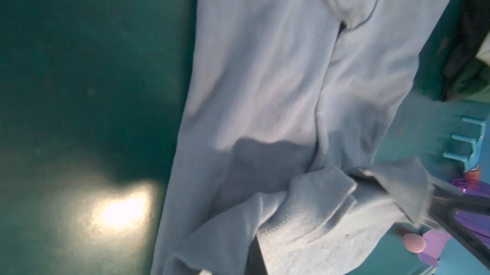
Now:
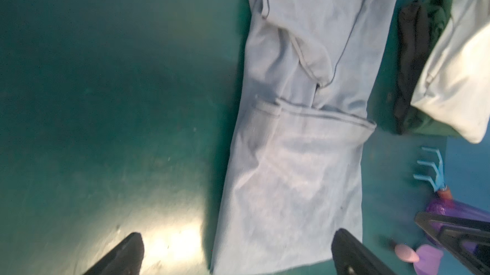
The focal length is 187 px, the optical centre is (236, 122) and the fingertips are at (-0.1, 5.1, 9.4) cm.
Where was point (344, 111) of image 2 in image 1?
[381, 74]
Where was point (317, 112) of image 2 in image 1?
[337, 78]
